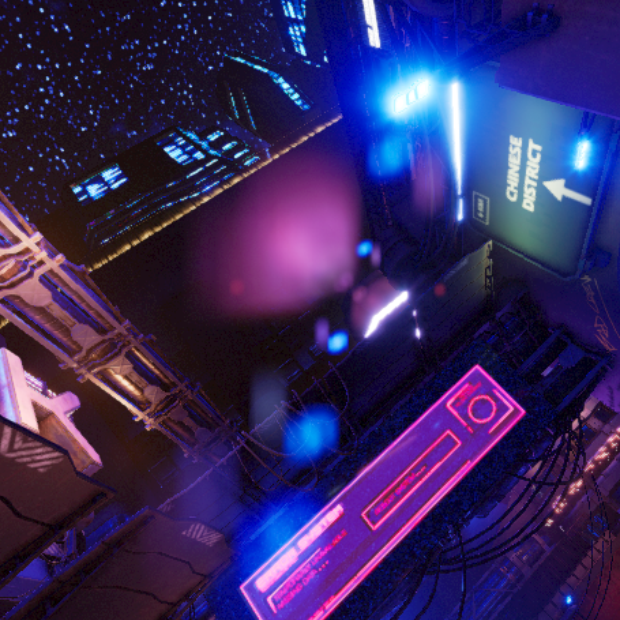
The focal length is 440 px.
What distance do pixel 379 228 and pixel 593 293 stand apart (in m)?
44.5

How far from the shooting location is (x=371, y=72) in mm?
43959

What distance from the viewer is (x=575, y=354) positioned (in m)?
18.1

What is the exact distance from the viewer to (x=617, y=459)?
34.7 meters

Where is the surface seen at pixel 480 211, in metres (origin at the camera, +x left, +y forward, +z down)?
(-7.40, 17.96, -4.25)

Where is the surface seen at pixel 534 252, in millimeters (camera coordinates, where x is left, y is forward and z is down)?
(-9141, 16708, -2330)

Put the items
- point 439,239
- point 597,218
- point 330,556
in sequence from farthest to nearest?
point 439,239 → point 330,556 → point 597,218

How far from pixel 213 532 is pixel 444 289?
36.7 feet

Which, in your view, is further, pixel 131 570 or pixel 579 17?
pixel 131 570

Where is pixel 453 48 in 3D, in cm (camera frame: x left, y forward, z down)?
(-535, 1526, -973)

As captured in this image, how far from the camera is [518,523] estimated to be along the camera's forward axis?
1479 inches

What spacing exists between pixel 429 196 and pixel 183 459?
231 feet

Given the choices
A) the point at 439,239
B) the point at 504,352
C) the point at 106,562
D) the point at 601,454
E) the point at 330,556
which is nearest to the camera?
the point at 106,562

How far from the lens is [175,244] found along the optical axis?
7785cm

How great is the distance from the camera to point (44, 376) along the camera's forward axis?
72726 millimetres

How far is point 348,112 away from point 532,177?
118 feet

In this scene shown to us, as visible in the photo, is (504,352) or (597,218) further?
(504,352)

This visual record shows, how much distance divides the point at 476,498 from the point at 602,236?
10.5m

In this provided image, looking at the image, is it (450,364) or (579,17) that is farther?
(450,364)

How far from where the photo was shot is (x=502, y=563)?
33.1 metres

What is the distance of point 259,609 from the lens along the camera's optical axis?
15.5 m

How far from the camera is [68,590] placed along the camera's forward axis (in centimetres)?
822

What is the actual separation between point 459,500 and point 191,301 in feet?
221
